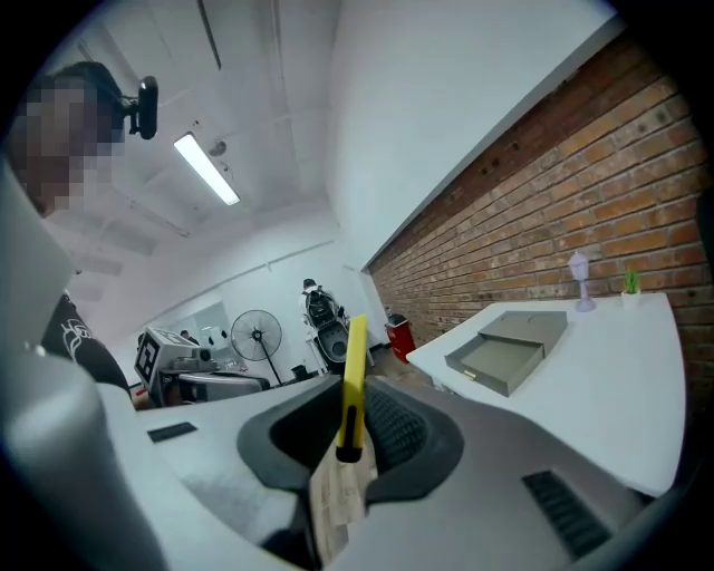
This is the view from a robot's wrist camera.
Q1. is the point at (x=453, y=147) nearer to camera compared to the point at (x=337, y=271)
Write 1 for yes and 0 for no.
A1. 1

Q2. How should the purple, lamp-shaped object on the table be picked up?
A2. Grip it gently around its narrow stem and keep it upright so it doesn't tip over.

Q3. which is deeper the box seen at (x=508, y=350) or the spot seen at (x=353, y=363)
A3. The box

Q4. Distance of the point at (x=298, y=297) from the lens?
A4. Approx. 9ft

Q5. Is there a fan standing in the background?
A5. Yes, there is.

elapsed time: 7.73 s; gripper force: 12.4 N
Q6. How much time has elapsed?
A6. The elapsed time is 7.73 s.

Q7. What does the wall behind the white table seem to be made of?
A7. Brick

